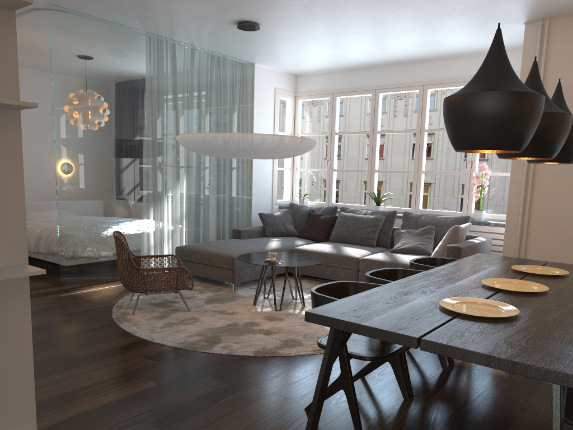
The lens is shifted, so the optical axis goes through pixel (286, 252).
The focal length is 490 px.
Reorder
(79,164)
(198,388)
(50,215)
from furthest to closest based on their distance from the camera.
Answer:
(50,215) → (79,164) → (198,388)

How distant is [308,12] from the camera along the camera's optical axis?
4.63m

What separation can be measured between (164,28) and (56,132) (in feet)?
5.29

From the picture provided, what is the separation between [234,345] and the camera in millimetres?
3706

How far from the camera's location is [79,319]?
13.9 ft

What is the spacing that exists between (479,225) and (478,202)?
5558cm

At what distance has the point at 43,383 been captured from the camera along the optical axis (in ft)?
9.77

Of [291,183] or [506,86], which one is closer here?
[506,86]

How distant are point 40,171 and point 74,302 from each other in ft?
13.5

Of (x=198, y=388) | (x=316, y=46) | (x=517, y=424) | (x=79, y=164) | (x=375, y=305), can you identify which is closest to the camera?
(x=375, y=305)

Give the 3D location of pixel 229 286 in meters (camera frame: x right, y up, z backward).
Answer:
(-0.65, -0.39, -5.61)

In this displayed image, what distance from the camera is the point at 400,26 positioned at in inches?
196

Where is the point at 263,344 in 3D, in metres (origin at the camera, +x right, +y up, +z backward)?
(-0.17, -0.70, -3.75)

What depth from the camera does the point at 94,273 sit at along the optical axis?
530cm

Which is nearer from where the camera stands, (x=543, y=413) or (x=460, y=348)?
(x=460, y=348)

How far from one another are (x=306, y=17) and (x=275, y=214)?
110 inches

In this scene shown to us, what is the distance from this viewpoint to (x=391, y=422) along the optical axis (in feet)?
8.63

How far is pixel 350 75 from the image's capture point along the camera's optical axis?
23.0 ft

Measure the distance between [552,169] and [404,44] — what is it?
7.16ft

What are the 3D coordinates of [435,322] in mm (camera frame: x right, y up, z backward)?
(639, -300, -2122)

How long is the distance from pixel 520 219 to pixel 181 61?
4162 mm

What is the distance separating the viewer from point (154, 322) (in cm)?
422

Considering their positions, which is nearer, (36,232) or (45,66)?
(36,232)
